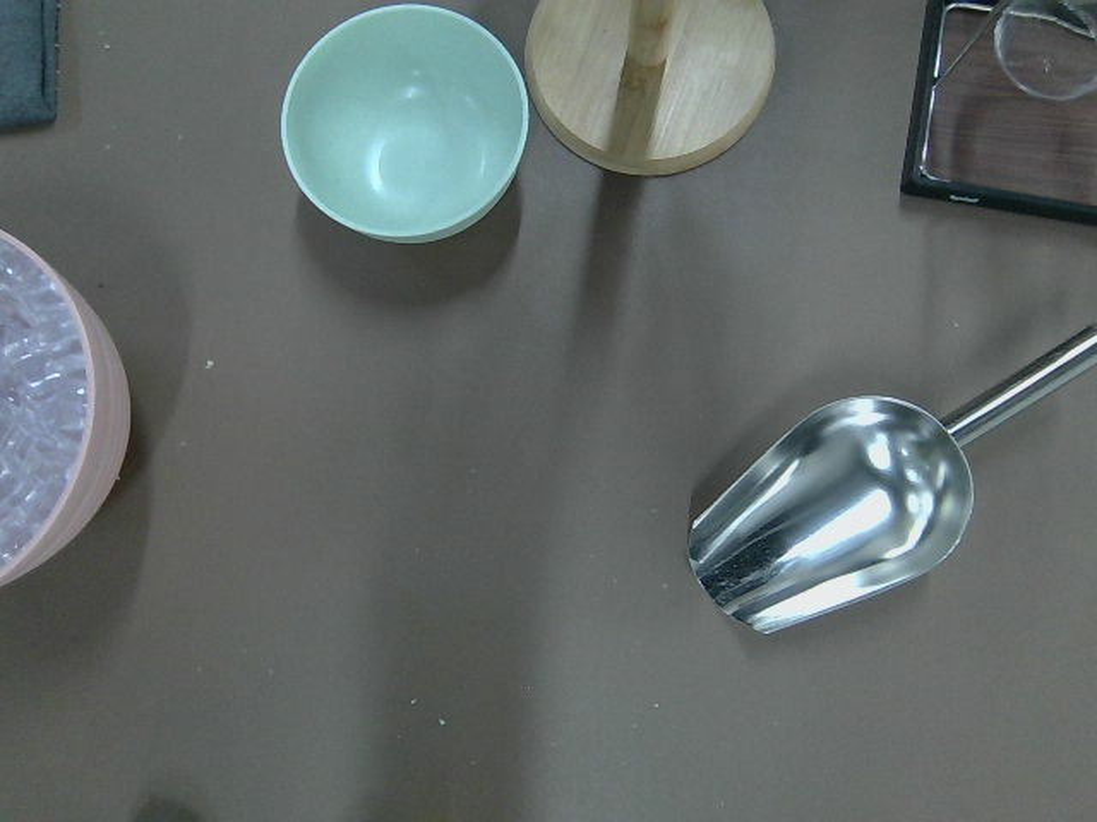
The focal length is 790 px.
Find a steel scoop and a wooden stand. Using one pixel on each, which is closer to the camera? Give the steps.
Steel scoop: at (859, 497), depth ≈ 41.6 cm
Wooden stand: at (648, 86), depth ≈ 47.3 cm
Comparison: 41.6 < 47.3
Closer: steel scoop
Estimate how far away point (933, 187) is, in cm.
45.9
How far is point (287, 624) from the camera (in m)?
0.45
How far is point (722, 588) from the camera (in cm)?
42.7
